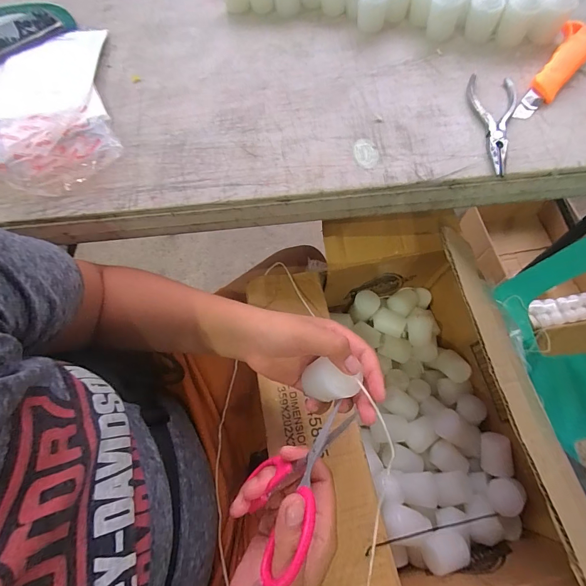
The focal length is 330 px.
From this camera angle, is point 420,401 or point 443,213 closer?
point 443,213

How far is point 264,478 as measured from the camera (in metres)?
0.255

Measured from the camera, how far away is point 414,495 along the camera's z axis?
1.423 feet

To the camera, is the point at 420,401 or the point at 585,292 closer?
the point at 420,401

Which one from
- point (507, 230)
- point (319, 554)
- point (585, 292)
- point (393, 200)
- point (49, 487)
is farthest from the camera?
point (507, 230)

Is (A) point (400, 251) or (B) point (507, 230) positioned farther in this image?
(B) point (507, 230)

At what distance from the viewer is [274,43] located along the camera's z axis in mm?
435

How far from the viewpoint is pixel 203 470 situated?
14.68 inches

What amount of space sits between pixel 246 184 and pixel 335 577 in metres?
0.384

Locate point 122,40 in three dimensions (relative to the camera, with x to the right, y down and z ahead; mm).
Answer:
(-237, -354, 462)

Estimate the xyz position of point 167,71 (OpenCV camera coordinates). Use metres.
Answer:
(-0.161, -0.288, 0.426)

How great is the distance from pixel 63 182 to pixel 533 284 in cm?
68.3

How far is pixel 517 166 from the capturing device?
1.098 ft

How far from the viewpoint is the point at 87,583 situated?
0.689ft

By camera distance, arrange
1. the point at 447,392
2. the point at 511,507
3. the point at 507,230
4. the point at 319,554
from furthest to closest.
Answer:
the point at 507,230 → the point at 447,392 → the point at 511,507 → the point at 319,554

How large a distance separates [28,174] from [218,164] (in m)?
0.190

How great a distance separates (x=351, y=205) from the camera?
35.4 cm

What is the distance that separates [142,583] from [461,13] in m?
0.662

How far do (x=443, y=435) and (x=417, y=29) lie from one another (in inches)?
22.04

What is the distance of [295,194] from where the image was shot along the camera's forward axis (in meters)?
0.341

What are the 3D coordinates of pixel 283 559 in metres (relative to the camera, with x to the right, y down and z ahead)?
(-0.005, 0.150, 0.195)

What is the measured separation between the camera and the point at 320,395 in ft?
0.902
